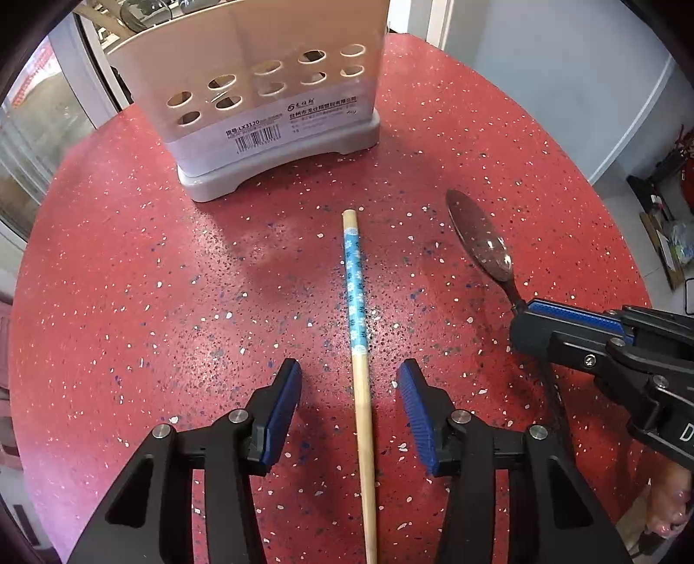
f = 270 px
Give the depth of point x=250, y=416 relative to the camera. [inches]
~3.0 inches
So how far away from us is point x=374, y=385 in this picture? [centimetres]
~12.4 centimetres
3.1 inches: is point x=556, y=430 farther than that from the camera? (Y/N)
Y
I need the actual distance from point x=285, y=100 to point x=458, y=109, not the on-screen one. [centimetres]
~18.9 centimetres
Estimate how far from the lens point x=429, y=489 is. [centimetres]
~10.5 centimetres
